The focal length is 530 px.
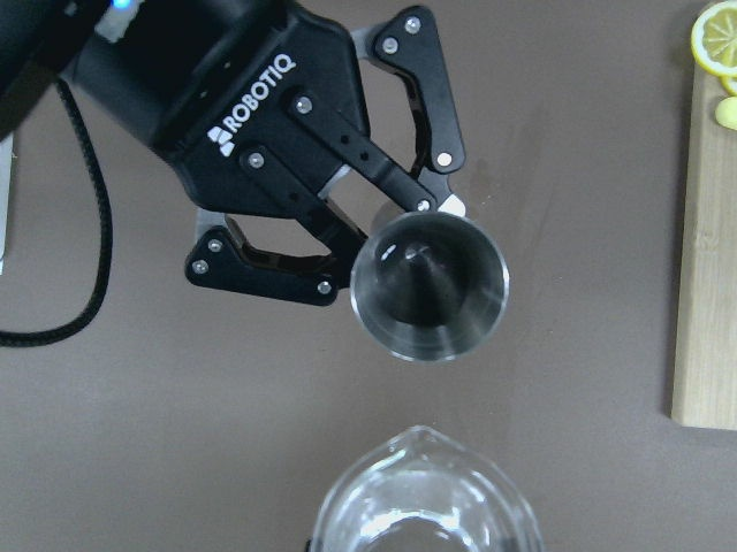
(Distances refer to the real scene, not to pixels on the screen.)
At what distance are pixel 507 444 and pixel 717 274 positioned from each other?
0.210 meters

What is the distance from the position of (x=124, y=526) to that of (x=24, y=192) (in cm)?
30.6

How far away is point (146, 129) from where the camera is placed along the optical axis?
0.176m

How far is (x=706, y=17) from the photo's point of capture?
1.328 feet

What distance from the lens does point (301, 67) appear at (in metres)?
0.186

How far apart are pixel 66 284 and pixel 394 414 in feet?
1.006

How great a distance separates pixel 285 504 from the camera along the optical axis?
45.1 centimetres

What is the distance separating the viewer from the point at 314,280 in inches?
8.24

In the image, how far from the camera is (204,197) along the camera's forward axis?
0.645ft

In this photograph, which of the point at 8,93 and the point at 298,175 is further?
the point at 298,175

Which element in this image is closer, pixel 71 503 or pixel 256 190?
pixel 256 190

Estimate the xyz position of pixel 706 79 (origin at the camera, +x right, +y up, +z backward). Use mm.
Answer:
(259, 150, -408)

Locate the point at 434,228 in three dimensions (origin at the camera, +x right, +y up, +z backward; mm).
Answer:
(21, 15, -170)

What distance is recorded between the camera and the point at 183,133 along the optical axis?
0.186 metres

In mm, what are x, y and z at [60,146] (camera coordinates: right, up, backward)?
(-271, 112, -466)

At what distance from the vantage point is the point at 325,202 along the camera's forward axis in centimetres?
20.2

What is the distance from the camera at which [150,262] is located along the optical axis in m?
0.459

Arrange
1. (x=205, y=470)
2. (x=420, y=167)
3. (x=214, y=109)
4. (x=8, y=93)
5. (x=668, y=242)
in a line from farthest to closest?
(x=205, y=470) > (x=668, y=242) > (x=420, y=167) > (x=214, y=109) > (x=8, y=93)

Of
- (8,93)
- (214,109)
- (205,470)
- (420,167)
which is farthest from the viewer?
(205,470)

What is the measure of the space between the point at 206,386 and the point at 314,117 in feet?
1.086

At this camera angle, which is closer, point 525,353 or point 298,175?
point 298,175

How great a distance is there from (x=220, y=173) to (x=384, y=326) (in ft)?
0.270

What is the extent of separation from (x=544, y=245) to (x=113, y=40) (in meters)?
0.355
